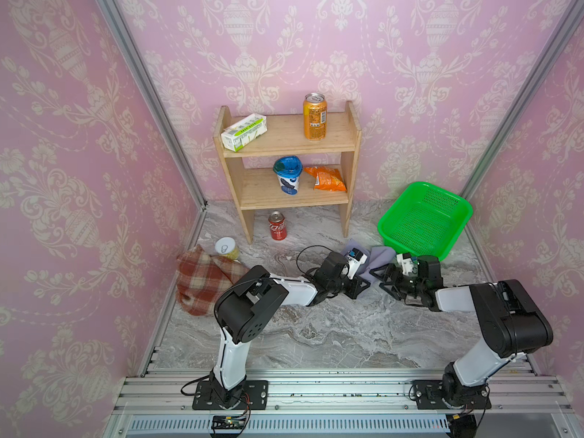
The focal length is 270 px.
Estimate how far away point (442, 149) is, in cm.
105.5
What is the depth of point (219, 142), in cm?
73.1
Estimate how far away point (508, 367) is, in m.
0.803
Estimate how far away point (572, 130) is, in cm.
73.5
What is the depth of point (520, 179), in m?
0.918
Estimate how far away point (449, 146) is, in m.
1.047
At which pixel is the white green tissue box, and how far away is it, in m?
(236, 137), 0.731 m
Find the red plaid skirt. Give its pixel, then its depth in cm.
(201, 276), 91.2 cm
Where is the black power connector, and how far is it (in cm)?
(467, 423), 72.7 cm
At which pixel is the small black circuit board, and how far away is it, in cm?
(219, 422), 74.5 cm
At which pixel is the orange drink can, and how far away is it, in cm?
(315, 110), 71.0 cm
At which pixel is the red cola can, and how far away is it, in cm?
(276, 218), 102.4 cm
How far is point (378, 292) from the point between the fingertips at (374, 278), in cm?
5.6
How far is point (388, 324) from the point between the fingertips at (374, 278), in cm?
15.4
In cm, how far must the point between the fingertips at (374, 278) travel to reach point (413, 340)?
22.4
